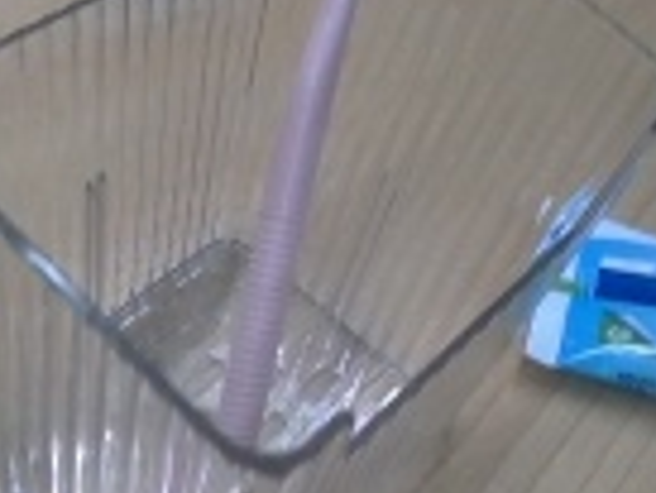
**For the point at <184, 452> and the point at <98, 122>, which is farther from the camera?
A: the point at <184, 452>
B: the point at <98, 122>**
B

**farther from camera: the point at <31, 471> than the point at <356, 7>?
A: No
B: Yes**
A

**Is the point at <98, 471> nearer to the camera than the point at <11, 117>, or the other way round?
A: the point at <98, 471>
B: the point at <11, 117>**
A

